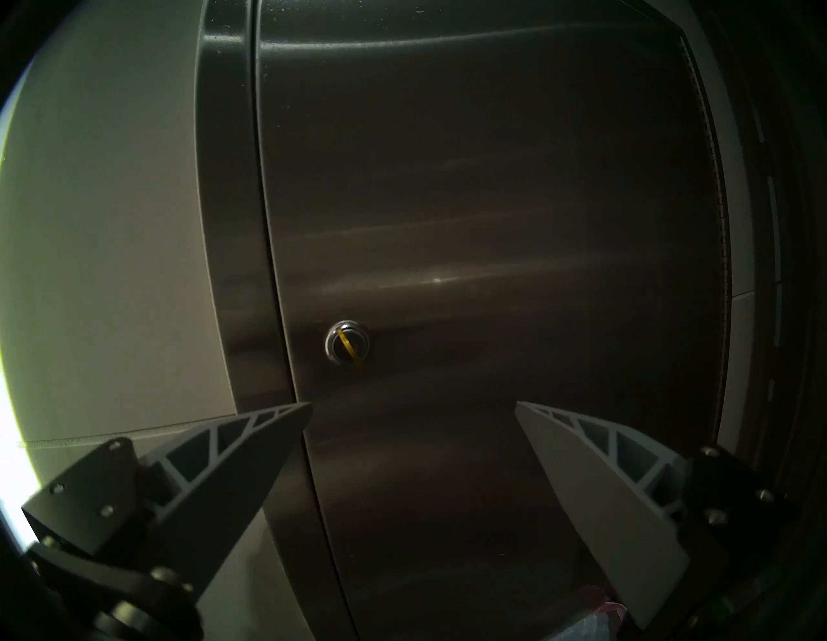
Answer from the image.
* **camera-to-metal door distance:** 6.1 inches
